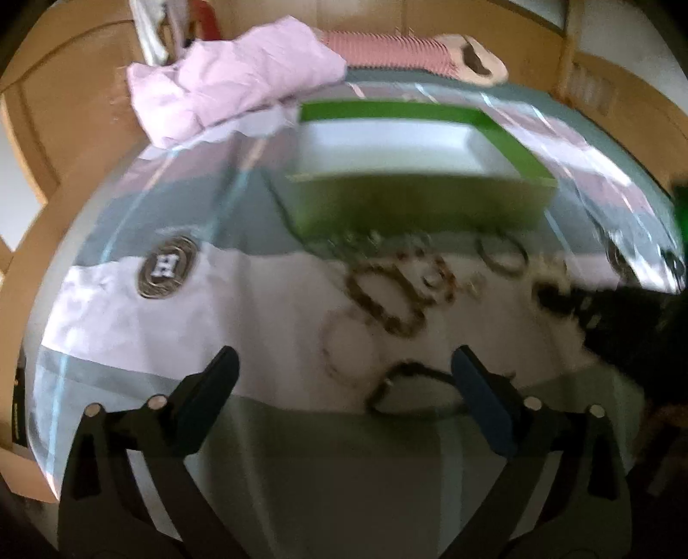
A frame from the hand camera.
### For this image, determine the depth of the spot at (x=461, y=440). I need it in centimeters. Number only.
13.9

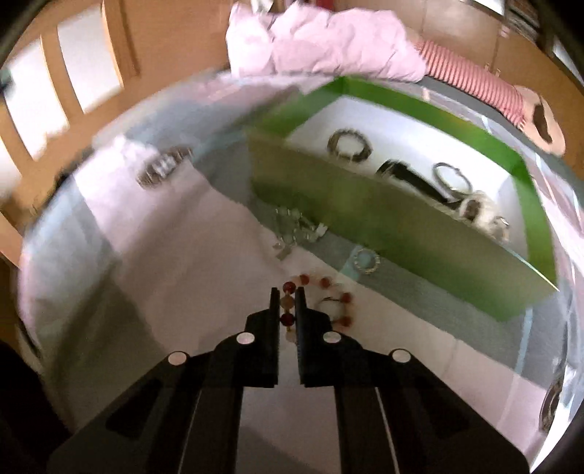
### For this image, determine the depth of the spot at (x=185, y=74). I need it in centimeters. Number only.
39.9

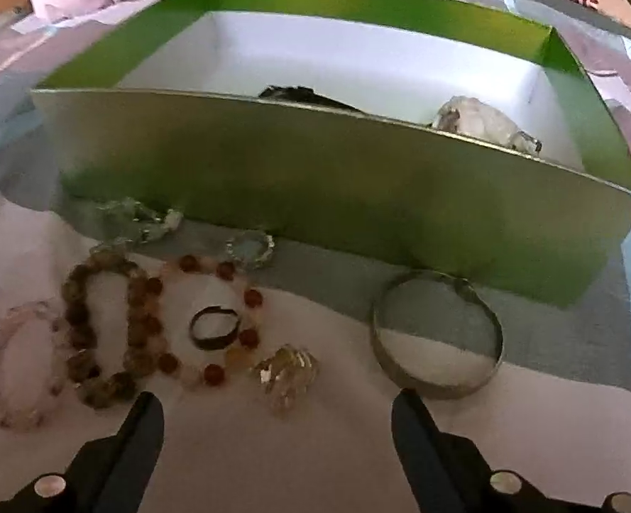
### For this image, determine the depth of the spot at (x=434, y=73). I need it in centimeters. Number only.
30.8

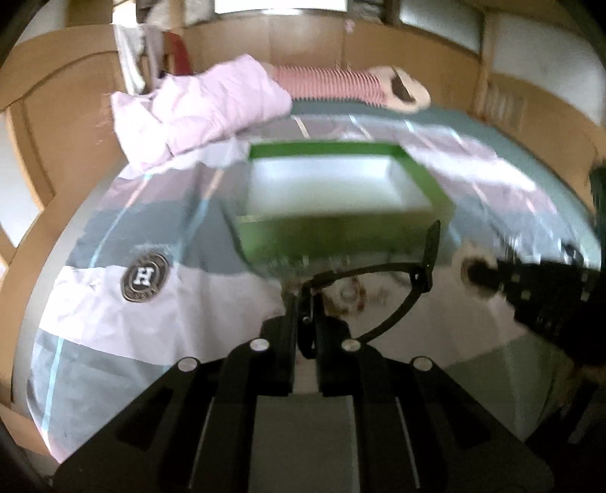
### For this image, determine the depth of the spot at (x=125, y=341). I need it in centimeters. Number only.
19.0

